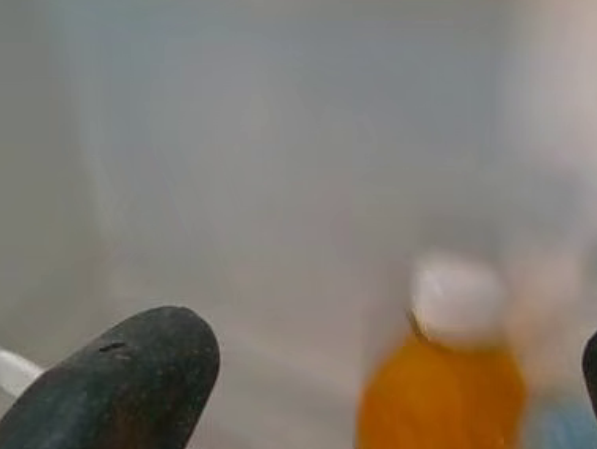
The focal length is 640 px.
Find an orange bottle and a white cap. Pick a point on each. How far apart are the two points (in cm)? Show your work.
Orange bottle: pixel (441, 403), depth ≈ 19.7 cm
White cap: pixel (458, 296), depth ≈ 19.2 cm
Gap in the image plane ≈ 3.3 cm
Depth gap = 19.7 - 19.2 = 0.5 cm
Total distance = √(gap in the image plane² + depth gap²) = √(3.3² + 0.5²) = 3.3 cm
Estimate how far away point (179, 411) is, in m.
0.09
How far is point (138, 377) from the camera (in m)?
0.08
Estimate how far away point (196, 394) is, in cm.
9.4
